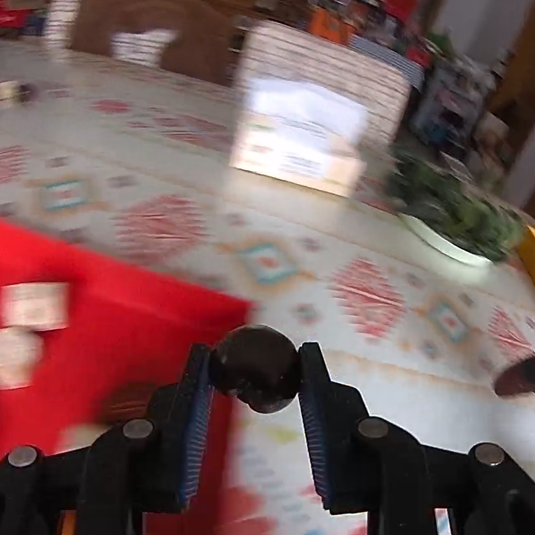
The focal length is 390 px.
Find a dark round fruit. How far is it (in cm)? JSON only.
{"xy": [255, 364], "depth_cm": 11.2}
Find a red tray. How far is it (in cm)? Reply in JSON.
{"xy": [132, 321], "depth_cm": 22.9}
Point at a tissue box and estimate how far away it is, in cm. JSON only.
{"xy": [262, 148], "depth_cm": 39.5}
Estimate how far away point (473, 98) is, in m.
3.25
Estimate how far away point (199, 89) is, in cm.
59.9
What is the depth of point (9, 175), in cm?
29.8
